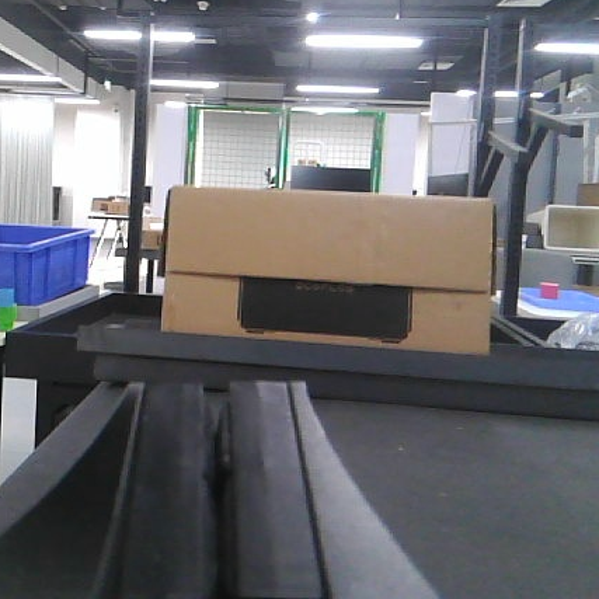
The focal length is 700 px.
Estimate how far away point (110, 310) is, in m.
1.972
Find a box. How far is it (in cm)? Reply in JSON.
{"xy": [305, 265], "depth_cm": 99.9}
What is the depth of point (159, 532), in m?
0.076
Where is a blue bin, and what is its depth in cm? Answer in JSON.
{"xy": [39, 261], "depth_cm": 167.8}
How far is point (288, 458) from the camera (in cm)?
8.8
